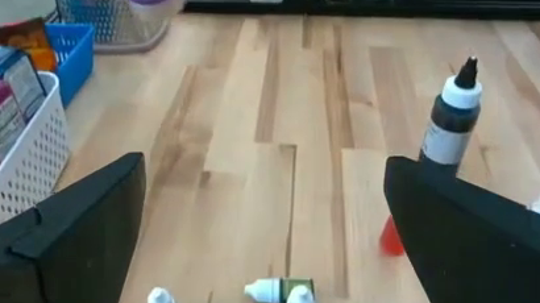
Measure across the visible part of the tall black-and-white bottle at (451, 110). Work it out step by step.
Real span ~ 3.5 cm
Edges: (434, 104), (477, 120)
Span in the image = sqrt((477 - 434)**2 + (120 - 104)**2) = 46 px
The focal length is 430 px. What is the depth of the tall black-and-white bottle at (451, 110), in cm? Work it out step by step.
Distance from the camera = focal length * real span / span in the image = 430 * 3.5 / 46 = 32.7 cm
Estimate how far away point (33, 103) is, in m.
0.359
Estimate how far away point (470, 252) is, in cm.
7.5
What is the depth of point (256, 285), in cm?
30.7
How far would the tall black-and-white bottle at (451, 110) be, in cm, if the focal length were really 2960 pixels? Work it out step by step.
Distance from the camera = focal length * real span / span in the image = 2960 * 3.5 / 46 = 225.2 cm
